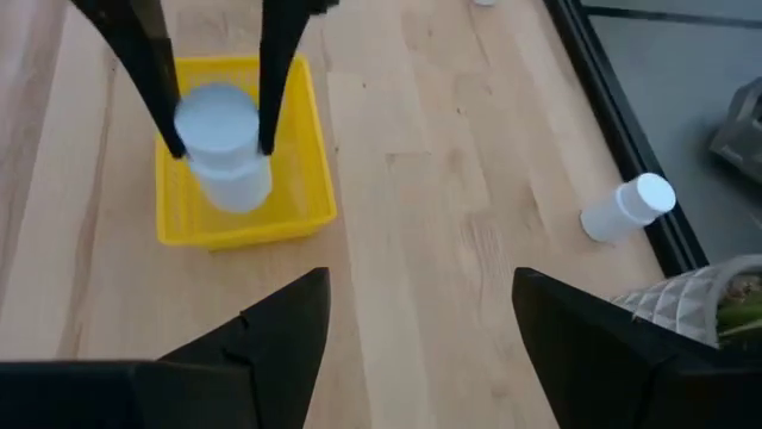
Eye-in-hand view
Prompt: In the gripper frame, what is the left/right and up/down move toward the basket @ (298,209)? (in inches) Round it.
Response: left 3 inches and down 2 inches

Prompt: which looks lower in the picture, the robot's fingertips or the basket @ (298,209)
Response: the robot's fingertips

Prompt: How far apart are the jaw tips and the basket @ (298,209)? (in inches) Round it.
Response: 9 inches

